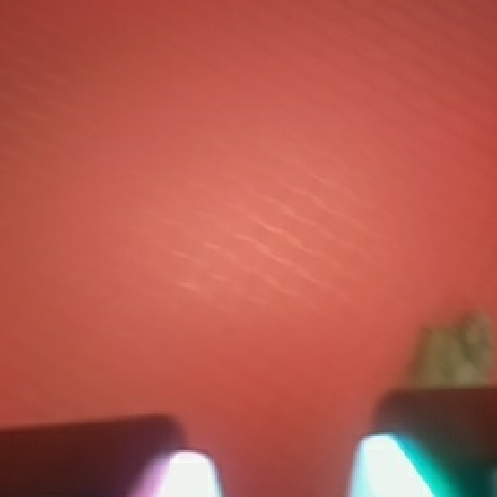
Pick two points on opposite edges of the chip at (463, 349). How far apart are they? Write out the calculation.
Physical span ≈ 2.8 cm
Endpoints: (417, 349), (492, 349)
Span in pixels = 492 - 417 = 75 px
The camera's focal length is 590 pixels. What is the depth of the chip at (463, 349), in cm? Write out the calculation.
Depth = focal length · physical span / span in pixels = 590 · 2.8 / 75 = 22.0 cm
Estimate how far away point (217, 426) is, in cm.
20.6
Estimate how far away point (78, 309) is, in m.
0.21
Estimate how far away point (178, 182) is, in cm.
21.6
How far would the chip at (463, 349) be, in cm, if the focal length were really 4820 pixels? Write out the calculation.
Depth = focal length · physical span / span in pixels = 4820 · 2.8 / 75 = 179.9 cm
